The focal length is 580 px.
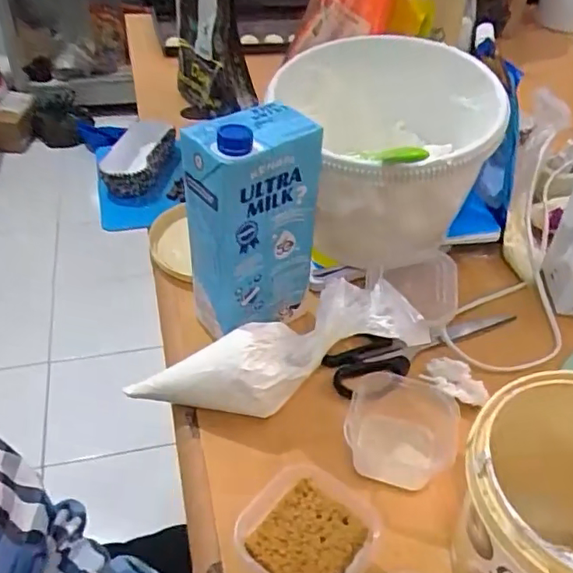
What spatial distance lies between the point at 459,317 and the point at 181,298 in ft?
0.911

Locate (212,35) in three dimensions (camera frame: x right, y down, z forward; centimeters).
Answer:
(-10.0, -33.8, 78.3)

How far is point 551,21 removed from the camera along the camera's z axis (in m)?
1.498

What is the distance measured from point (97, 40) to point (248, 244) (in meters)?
2.172

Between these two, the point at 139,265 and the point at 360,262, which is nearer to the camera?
the point at 360,262

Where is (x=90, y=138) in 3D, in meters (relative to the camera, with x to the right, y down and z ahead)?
(-0.767, -0.581, 2.276)

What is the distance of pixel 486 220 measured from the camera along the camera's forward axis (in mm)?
631

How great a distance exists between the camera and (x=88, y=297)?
2023mm

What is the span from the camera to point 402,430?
1.534 feet

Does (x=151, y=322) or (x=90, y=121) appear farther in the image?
(x=90, y=121)

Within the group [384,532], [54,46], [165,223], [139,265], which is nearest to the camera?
[384,532]

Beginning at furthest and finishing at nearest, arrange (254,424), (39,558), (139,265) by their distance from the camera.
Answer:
(139,265) → (254,424) → (39,558)

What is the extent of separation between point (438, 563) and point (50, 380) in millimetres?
1269

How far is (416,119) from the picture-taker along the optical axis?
0.626 metres

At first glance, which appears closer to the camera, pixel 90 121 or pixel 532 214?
pixel 532 214

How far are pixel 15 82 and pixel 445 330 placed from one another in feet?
7.379

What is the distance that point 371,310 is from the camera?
448 mm

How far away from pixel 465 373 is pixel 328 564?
0.679ft

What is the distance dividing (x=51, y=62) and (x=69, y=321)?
1.005 meters

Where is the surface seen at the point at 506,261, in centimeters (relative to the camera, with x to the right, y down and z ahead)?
(24.0, -2.8, 63.5)

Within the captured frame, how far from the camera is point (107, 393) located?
1442mm

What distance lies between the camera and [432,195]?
48.6cm

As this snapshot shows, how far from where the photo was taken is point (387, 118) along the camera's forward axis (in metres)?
0.635
